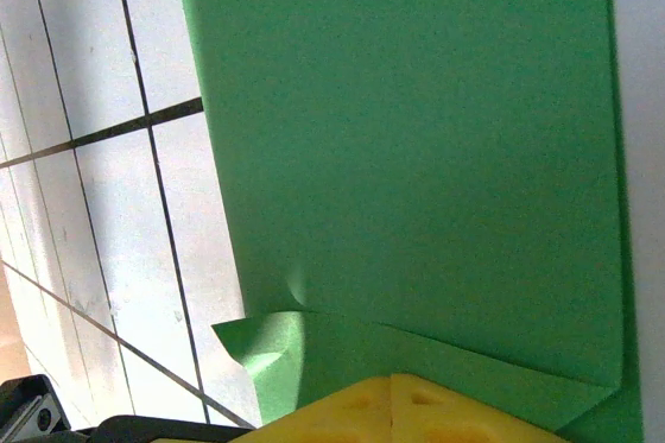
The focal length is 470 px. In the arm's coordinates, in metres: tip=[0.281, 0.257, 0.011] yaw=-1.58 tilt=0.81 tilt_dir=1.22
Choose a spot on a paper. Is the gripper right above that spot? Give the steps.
Paper: pixel (404, 141)
Where the gripper would land: (398, 397)
Gap right in the picture ≈ 0.006 m
Gap up in the picture ≈ 0.051 m
Picture right, in the arm's axes = (cos(yaw), sin(yaw)) = (cos(-1.58), sin(-1.58)) = (-0.009, -1.000)
Picture up, in the arm's axes = (-sin(yaw), cos(yaw)) = (1.000, -0.009)
Move = gap right * picture right + gap up * picture up = 0.006 * (-0.009, -1.000) + 0.051 * (1.000, -0.009) = (0.051, -0.006) m
Goal = tip + move = (0.281, 0.257) + (0.051, -0.006) = (0.332, 0.251) m
Length of the move = sqrt(0.051^2 + (-0.006)^2) = 0.051 m
Lined up (within 0.02 m)? 0.051 >= 0.02, so no
